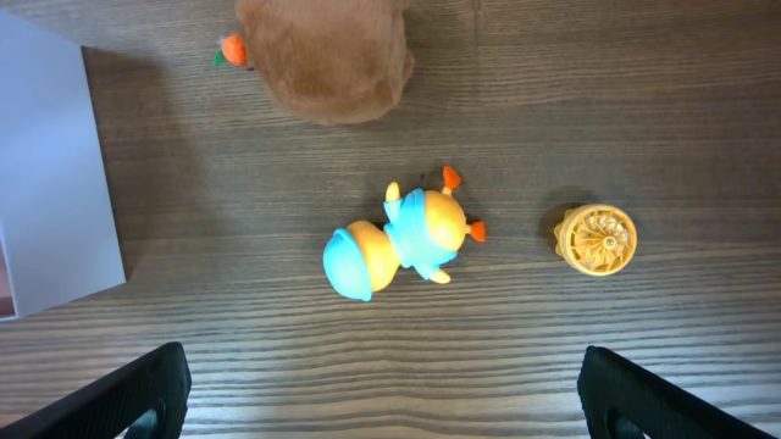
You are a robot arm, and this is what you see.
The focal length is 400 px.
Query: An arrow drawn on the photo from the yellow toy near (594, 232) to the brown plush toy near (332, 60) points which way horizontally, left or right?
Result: left
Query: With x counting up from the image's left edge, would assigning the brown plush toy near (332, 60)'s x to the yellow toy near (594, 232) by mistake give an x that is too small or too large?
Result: too small
